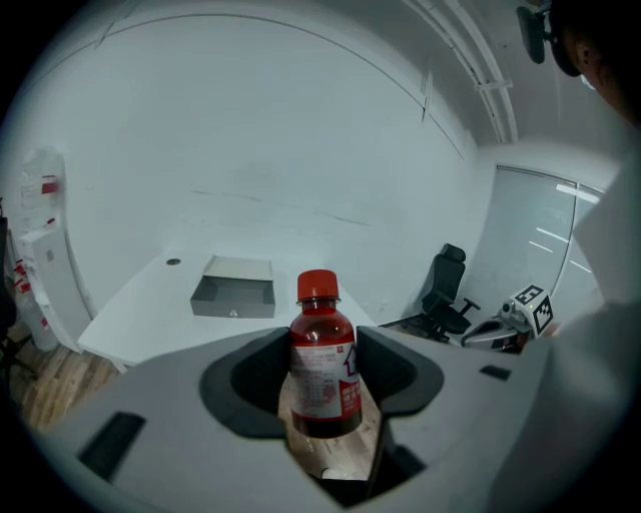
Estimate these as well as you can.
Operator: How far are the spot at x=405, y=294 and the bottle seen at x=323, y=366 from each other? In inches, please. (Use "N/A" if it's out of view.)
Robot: 64.3
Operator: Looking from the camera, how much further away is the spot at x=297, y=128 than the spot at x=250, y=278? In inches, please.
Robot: 4.1
